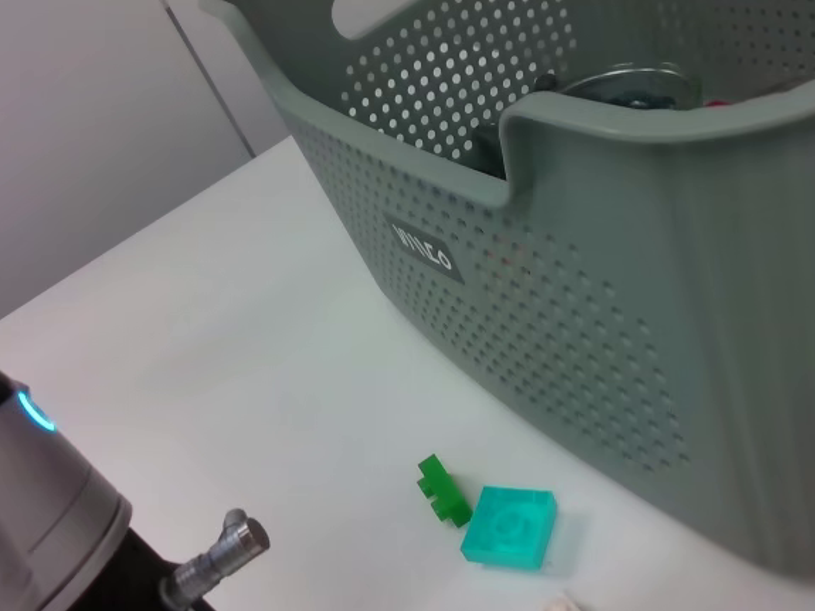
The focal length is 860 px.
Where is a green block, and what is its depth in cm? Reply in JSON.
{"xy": [450, 506], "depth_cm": 36.7}
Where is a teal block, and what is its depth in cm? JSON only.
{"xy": [509, 530], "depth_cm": 35.0}
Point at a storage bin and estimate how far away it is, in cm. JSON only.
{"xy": [671, 289], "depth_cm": 22.2}
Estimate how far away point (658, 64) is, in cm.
55.5
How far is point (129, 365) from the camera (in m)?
0.568
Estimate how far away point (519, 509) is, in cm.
35.6
